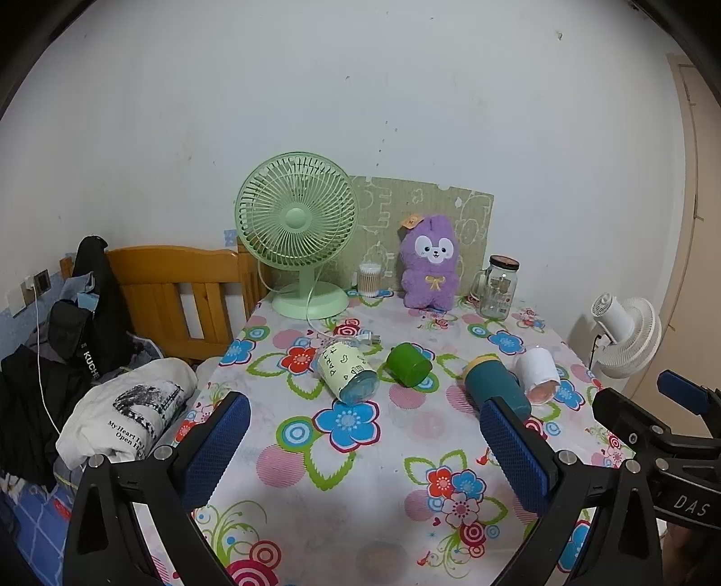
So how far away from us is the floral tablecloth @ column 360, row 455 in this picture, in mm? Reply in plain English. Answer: Along the camera's viewing axis, the floral tablecloth @ column 360, row 455 is 287 millimetres out.
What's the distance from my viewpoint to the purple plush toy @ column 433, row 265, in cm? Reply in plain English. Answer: Measured from the camera, the purple plush toy @ column 433, row 265 is 59.2 centimetres away.
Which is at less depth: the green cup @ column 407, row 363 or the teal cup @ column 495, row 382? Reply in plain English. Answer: Comparing the green cup @ column 407, row 363 and the teal cup @ column 495, row 382, the smaller distance from the camera belongs to the teal cup.
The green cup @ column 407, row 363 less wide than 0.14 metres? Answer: Yes
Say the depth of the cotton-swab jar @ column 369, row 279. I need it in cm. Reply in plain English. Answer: The cotton-swab jar @ column 369, row 279 appears at a camera distance of 66.0 centimetres.
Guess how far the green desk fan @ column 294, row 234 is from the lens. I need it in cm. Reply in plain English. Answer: The green desk fan @ column 294, row 234 sits 44.0 centimetres from the camera.
